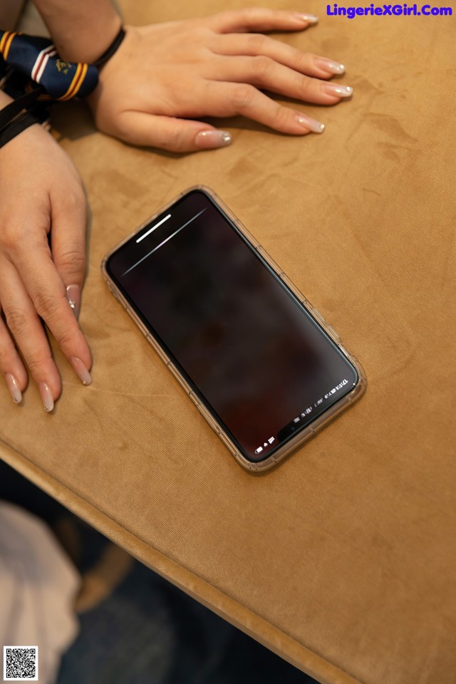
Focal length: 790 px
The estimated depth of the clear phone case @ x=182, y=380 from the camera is 0.41 meters.
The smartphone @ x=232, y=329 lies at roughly 0.41 meters from the camera.
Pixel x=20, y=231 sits 0.43 meters from the camera.
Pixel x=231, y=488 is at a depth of 0.39 meters.
